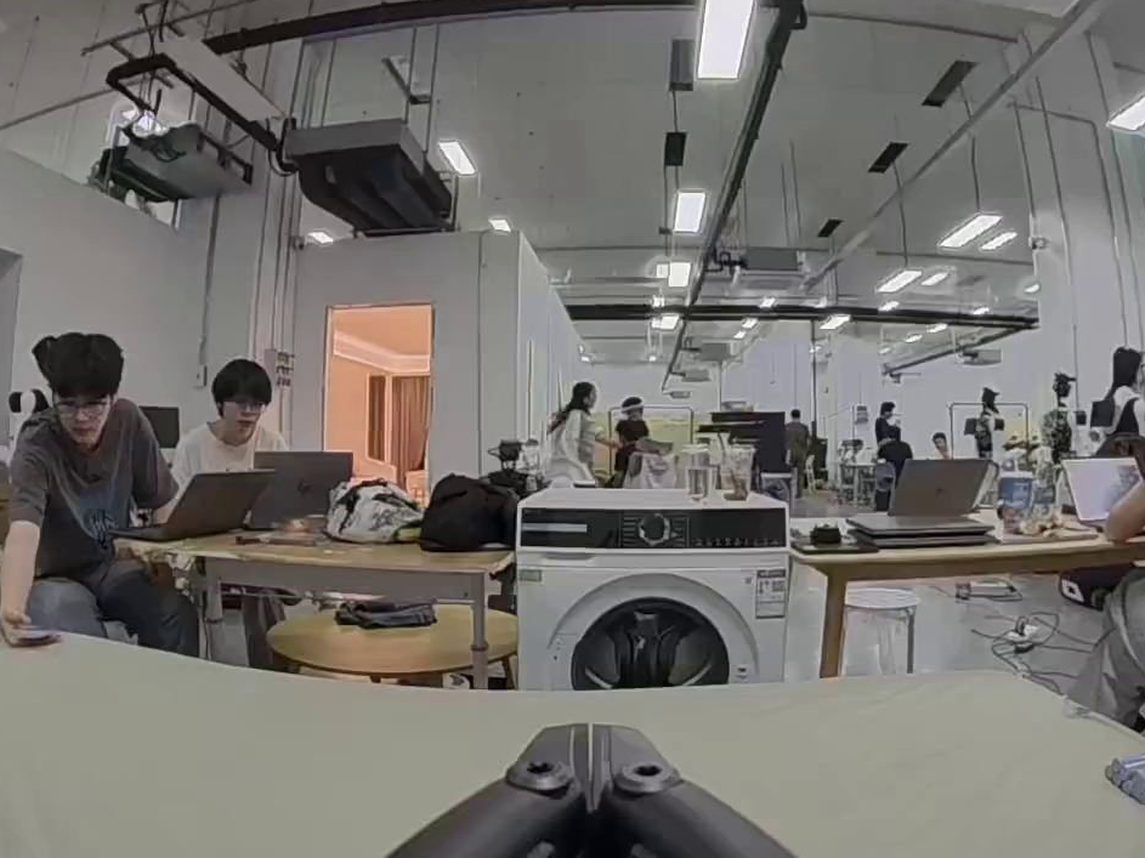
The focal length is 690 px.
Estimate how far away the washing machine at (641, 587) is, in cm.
147.4
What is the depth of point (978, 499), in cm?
173.8
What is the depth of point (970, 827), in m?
0.563
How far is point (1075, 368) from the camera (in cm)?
519.0
